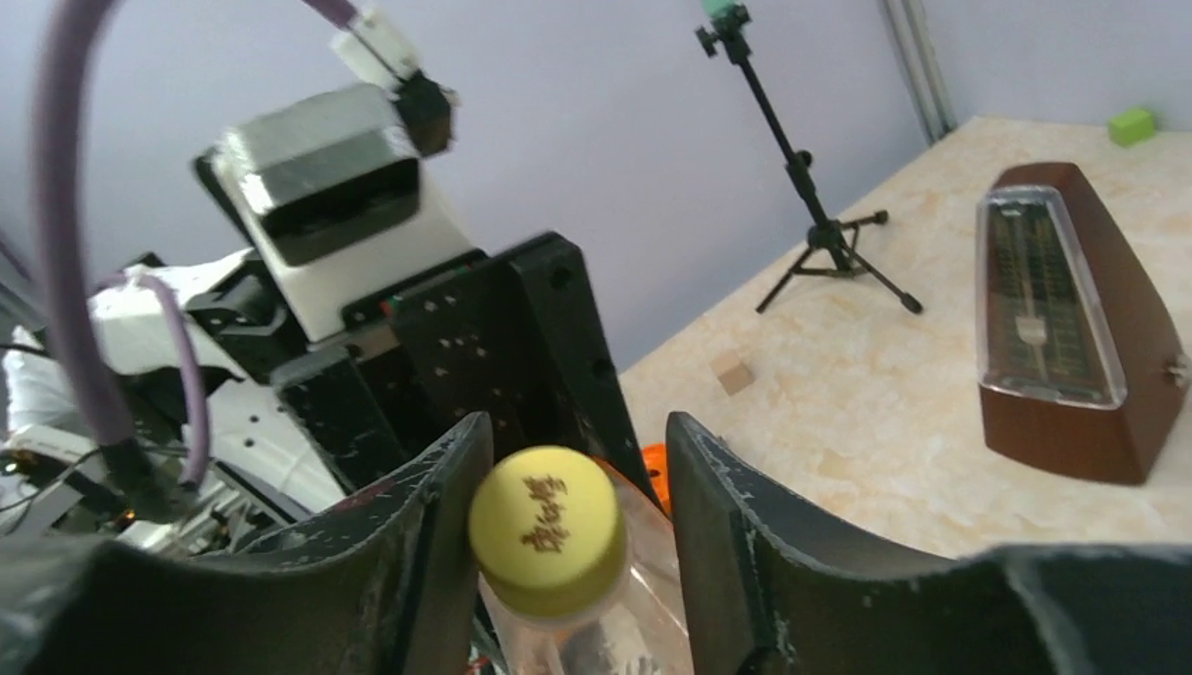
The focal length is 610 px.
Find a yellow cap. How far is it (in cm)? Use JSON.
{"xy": [544, 519], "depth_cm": 11.1}
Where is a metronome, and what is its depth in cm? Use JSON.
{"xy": [1081, 359], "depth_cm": 35.3}
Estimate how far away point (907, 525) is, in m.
0.438
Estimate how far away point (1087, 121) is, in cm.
64.9
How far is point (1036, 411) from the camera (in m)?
0.389
